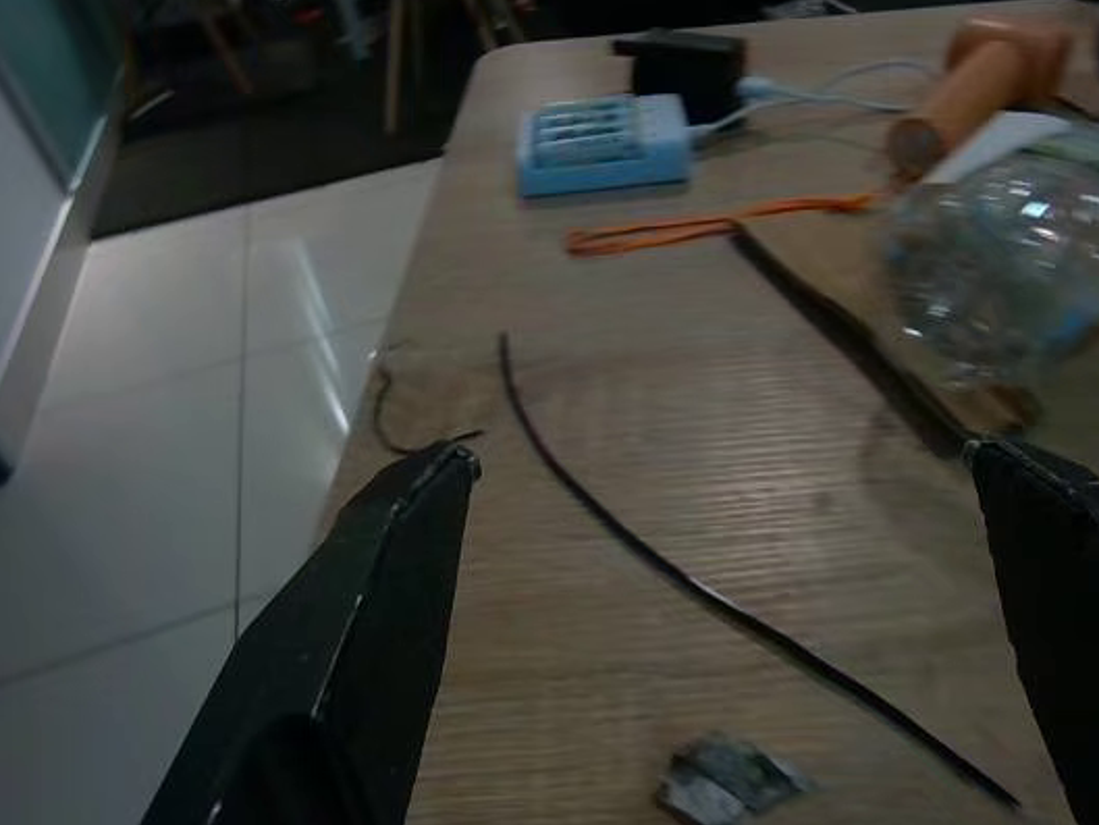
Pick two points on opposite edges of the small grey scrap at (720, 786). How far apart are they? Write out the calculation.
Actual span ≈ 2.3 cm
Edge pixels: (672, 759), (766, 811)
Span in the image = √((766 - 672)² + (811 - 759)²) = 107 px
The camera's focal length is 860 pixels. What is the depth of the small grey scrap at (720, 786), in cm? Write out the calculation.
Depth = focal length × actual span / span in the image = 860 × 2.3 / 107 = 18.5 cm
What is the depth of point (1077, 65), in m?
0.461
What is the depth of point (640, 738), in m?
0.193
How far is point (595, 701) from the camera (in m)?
0.202
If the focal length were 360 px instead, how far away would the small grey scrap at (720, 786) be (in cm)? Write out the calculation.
Depth = focal length × actual span / span in the image = 360 × 2.3 / 107 = 7.7 cm
